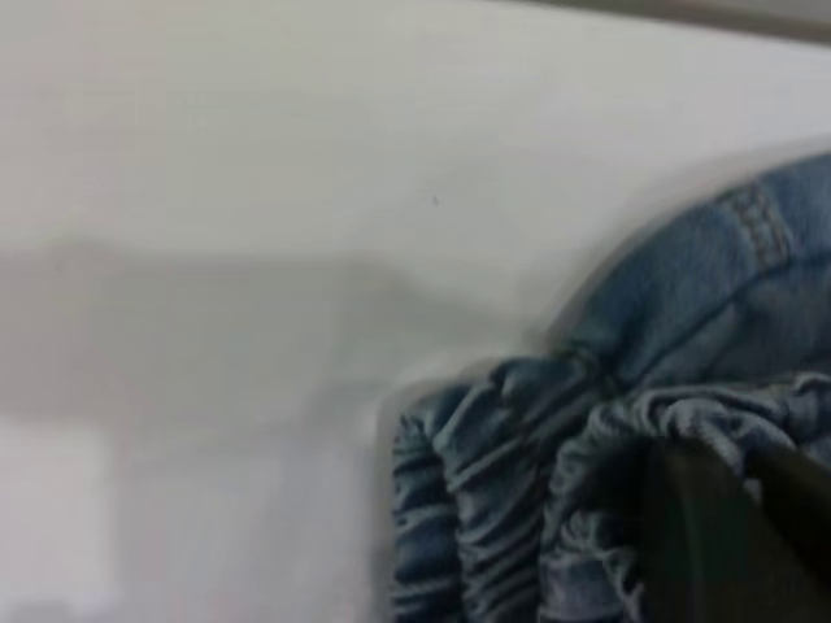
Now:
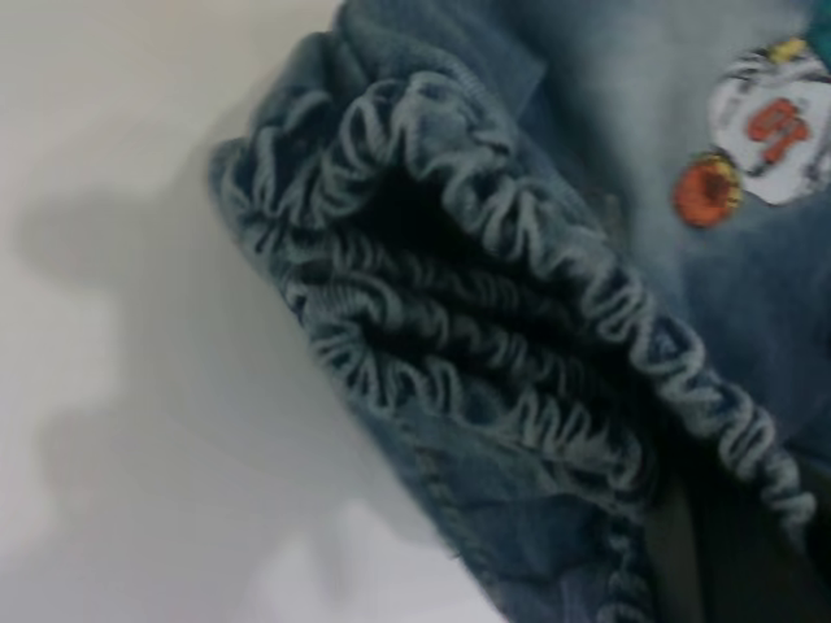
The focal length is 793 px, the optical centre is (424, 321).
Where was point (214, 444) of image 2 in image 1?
out of view
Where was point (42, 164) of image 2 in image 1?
[468, 252]
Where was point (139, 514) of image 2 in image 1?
out of view
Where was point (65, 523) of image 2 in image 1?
out of view
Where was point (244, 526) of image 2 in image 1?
out of view
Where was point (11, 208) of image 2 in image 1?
[407, 297]
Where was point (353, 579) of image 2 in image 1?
out of view
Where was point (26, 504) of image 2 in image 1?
out of view
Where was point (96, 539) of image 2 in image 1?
out of view
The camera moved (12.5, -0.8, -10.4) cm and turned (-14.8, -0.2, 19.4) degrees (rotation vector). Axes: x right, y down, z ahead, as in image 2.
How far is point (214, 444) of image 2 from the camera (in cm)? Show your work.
In image 1: out of view, so can't triangulate
Estimated depth ~ 28.3 cm
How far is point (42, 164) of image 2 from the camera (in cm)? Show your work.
In image 1: (468, 252)
Lens distortion: small
Without the rotation = (468, 252) rotated by (14.8, 0.2, -19.4) degrees = (411, 28)
Parallax in x = 411 - 42 = 369 px
Pixels from centre = 411 - 424 = -13 px
Depth = (focal length * move right - pixels from centre * move ahead) / parallax = (793 * 12.5 - (-13) * (-10.4)) / 369 = (9912.5 - 135.2) / 369 = 9777.3 / 369 = 26.5 cm
